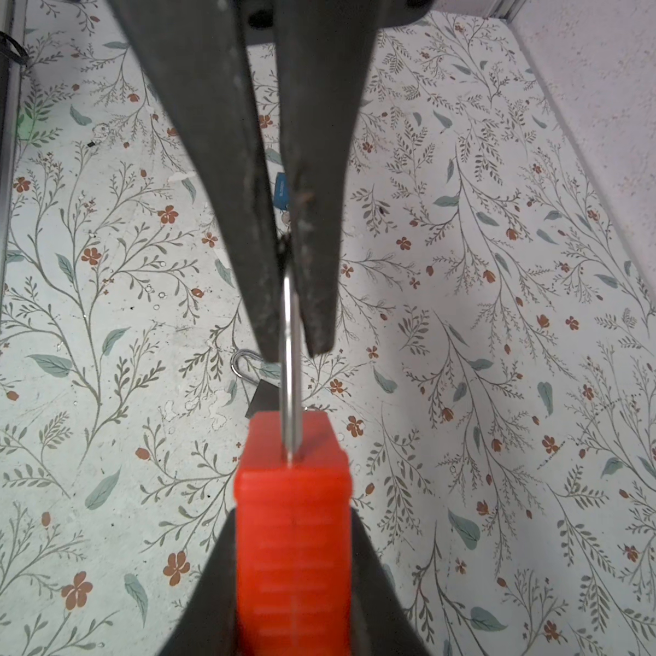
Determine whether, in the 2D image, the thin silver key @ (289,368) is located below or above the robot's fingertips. In the 2D image, the thin silver key @ (289,368) is above the robot's fingertips.
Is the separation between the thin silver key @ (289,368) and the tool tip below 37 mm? No.
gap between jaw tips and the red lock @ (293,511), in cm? The gap is 3.7 cm.
